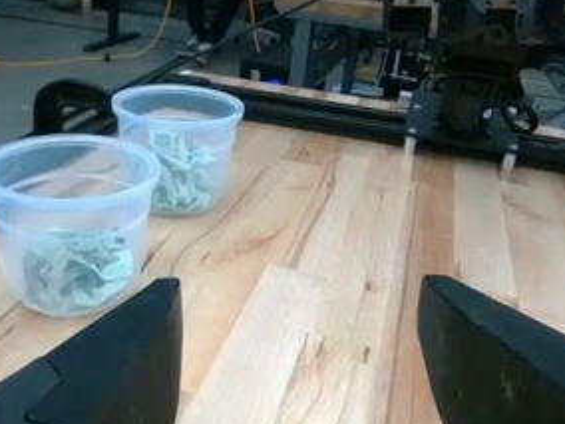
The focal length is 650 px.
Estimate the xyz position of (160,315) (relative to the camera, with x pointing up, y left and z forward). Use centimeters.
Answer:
(-1.4, 1.7, 8.8)

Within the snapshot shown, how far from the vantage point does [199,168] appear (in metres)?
0.51

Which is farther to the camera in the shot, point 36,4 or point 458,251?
point 36,4

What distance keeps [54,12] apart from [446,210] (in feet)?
17.38

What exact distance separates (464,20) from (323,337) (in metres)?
0.29

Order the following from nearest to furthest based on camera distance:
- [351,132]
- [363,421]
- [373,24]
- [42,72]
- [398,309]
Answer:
[363,421] < [398,309] < [351,132] < [373,24] < [42,72]

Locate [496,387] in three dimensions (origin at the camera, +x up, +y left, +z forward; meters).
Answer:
(-0.022, -0.027, 0.082)

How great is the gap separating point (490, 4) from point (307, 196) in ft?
0.73

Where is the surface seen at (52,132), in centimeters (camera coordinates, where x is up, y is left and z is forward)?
(8.8, 25.5, 69.9)

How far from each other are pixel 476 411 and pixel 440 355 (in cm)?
1.2

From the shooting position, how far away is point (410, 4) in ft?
1.82

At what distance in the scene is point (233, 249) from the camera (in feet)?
1.58

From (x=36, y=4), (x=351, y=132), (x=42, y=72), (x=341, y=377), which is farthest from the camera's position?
(x=36, y=4)

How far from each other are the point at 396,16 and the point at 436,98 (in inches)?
9.81

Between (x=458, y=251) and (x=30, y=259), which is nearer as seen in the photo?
(x=30, y=259)

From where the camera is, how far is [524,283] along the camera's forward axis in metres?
0.48

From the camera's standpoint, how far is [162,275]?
0.44 metres

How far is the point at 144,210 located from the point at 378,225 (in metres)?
0.23

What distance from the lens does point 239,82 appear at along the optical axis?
89.5cm

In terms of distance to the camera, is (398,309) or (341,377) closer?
(341,377)

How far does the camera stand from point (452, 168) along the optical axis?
69.5 centimetres

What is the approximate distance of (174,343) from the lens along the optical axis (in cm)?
9.4

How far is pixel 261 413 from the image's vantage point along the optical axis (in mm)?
330
